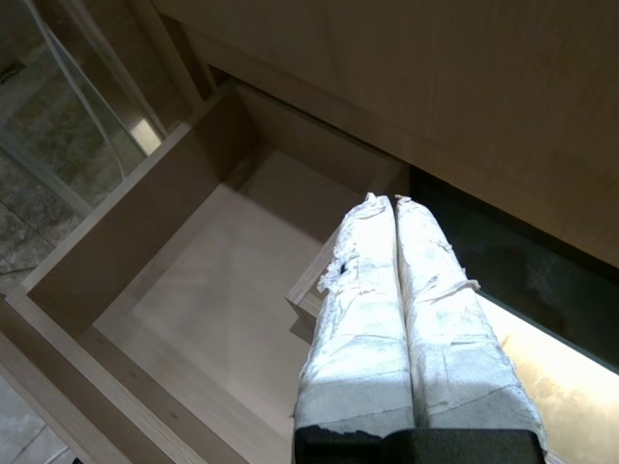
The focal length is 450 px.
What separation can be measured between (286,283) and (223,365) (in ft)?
0.401

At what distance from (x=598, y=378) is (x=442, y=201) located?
289 mm

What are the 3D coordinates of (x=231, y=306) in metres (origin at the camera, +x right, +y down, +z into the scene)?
(-0.096, 0.093, 0.576)

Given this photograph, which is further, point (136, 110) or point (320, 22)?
point (136, 110)

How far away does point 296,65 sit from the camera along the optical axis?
41.4 centimetres

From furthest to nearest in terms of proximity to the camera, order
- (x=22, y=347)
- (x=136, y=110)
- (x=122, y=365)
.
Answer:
1. (x=136, y=110)
2. (x=122, y=365)
3. (x=22, y=347)

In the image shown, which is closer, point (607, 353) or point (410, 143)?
point (410, 143)

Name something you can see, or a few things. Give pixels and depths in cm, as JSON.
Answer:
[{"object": "drawer", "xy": [210, 295], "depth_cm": 58.7}, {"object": "boxed rectangular cutout", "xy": [577, 400], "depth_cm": 46.7}]

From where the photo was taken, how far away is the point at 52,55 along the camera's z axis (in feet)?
1.783

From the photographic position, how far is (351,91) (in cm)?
38.9

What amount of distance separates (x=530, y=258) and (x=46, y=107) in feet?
3.711

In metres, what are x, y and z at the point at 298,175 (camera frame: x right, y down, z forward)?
(-0.015, -0.078, 0.639)

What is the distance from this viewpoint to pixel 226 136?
621mm

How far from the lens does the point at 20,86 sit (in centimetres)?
53.3

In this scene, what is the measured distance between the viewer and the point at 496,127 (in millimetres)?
310

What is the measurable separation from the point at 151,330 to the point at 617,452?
0.544m

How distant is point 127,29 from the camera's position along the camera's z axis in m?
0.550

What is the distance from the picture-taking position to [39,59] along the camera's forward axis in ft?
1.754
